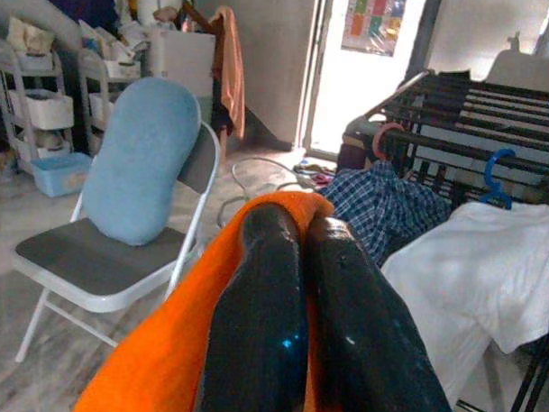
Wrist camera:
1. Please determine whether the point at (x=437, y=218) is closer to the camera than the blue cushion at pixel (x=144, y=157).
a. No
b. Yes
b
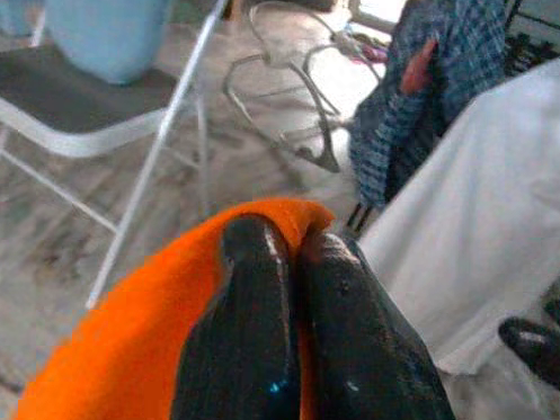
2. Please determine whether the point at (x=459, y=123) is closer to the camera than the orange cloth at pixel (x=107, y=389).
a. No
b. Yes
a
